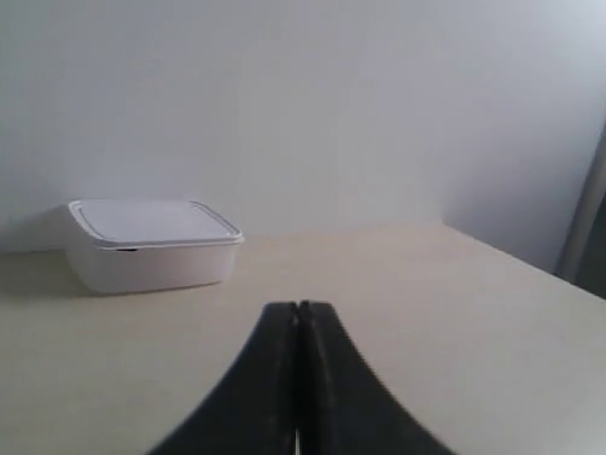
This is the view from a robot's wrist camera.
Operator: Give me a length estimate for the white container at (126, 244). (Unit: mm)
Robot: 191 mm
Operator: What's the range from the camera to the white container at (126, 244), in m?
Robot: 0.619 m
